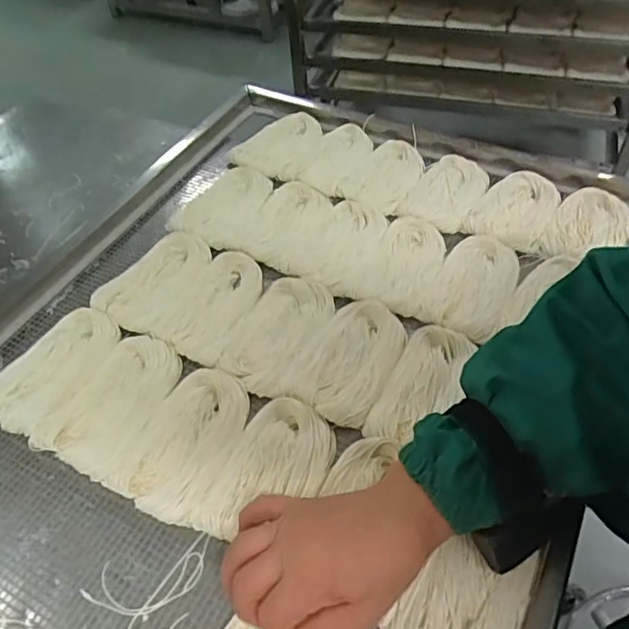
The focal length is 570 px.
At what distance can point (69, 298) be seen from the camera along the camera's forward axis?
0.634m

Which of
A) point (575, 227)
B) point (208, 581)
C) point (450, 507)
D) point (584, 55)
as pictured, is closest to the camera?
point (450, 507)

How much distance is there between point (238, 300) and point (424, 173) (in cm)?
32.5

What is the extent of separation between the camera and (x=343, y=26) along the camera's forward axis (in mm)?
1680

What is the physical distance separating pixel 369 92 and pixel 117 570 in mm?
1576

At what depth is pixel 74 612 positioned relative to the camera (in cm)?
43.0

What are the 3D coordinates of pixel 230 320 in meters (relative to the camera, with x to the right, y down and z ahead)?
(-0.088, 0.006, 0.593)

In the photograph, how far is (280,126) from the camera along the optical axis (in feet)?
2.795

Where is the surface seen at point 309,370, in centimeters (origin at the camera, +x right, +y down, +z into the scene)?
(-0.5, 5.3, 54.4)

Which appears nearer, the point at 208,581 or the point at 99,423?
the point at 208,581

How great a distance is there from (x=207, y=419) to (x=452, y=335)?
0.248 m

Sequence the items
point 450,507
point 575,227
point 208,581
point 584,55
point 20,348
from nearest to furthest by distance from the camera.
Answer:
point 450,507 < point 208,581 < point 20,348 < point 575,227 < point 584,55

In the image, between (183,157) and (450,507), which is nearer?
(450,507)

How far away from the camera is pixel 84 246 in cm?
69.2

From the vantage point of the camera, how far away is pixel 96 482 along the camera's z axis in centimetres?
48.5

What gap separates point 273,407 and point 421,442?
174mm

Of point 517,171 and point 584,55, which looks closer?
point 517,171

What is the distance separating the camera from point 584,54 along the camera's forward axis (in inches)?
56.97

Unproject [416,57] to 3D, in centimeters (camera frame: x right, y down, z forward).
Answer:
(29.1, -73.2, 161.9)

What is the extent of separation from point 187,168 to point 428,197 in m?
0.333

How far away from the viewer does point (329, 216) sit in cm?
69.4

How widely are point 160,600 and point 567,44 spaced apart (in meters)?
1.565

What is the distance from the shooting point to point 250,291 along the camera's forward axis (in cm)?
61.9
